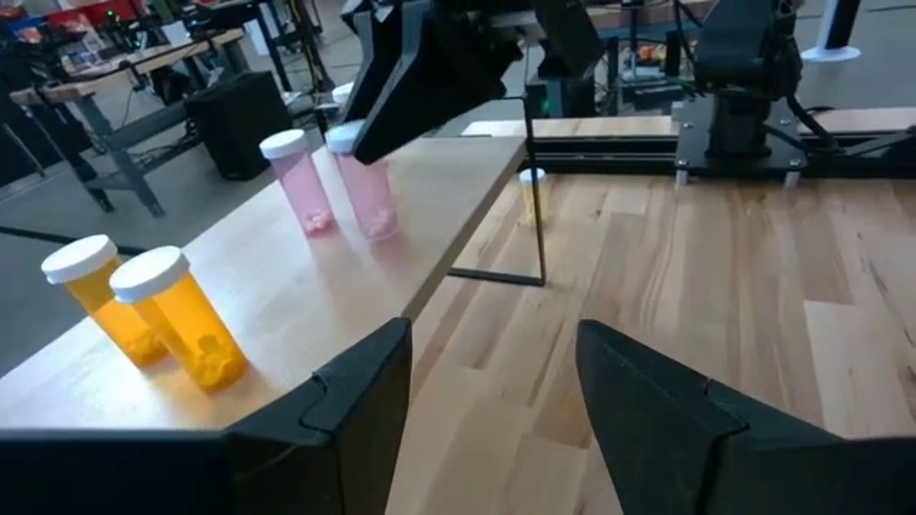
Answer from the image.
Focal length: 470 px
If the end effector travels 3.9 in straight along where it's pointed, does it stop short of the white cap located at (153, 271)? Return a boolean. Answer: False
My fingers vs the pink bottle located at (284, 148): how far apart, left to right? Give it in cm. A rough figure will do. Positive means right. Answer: -11
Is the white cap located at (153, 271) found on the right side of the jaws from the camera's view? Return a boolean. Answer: False
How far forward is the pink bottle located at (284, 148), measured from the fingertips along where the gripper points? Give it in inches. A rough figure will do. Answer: 7
